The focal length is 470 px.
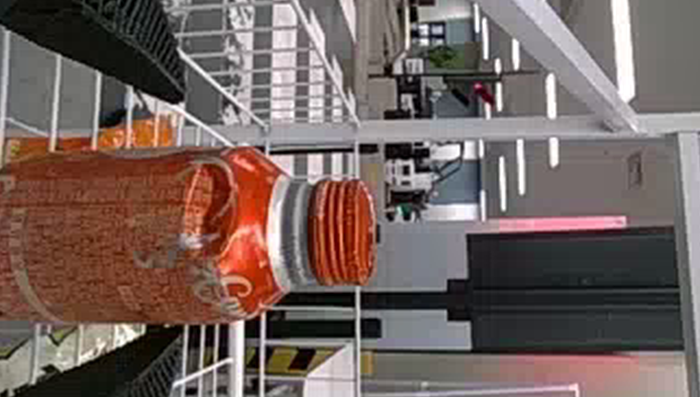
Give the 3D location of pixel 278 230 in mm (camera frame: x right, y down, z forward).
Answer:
(-23, 10, 155)

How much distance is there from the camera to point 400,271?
2.007m

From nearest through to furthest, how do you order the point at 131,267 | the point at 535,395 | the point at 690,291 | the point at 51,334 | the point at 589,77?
the point at 131,267, the point at 589,77, the point at 690,291, the point at 51,334, the point at 535,395

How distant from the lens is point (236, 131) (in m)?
0.398

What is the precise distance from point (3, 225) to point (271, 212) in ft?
0.287

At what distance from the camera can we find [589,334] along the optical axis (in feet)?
3.885

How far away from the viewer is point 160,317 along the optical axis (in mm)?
163

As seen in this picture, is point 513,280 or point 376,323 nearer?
point 513,280

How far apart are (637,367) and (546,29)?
6.557ft

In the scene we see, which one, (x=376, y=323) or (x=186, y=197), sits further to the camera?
(x=376, y=323)

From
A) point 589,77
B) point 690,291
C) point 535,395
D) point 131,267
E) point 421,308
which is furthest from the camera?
point 535,395

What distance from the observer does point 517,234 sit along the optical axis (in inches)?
50.32

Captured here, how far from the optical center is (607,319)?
1.175 meters

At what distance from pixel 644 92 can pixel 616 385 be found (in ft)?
7.969

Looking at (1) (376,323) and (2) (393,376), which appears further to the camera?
(2) (393,376)

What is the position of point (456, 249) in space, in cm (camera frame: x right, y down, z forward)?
(45.6, 21.9, 199.2)

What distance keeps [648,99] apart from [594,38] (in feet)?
4.117

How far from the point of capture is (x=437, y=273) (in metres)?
1.980

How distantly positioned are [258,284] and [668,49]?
3751 millimetres

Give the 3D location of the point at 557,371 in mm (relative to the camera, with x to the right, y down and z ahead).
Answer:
(821, 687, 1809)

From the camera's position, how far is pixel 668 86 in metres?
3.041

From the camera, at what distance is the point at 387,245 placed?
204.6 cm

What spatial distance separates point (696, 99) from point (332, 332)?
264.9 centimetres
